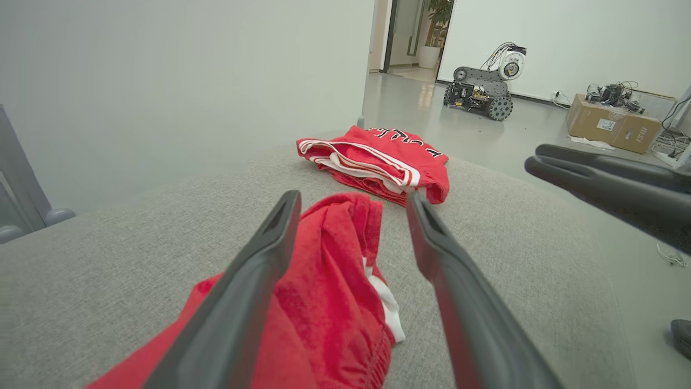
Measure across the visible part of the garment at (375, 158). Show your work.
Physical span ≈ 15.8 cm
Edges: (329, 141), (448, 185)
Span in pixels = √((448 − 329)² + (185 − 141)²) = 127 px
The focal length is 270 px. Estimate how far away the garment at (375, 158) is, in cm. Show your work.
Distance = focal length × physical span ÷ span in pixels = 270 × 15.8 ÷ 127 = 33.6 cm
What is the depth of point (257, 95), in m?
0.697
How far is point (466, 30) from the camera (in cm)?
274.7
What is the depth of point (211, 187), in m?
0.312
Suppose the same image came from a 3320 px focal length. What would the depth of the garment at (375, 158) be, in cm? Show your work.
Distance = focal length × physical span ÷ span in pixels = 3320 × 15.8 ÷ 127 = 413.0 cm
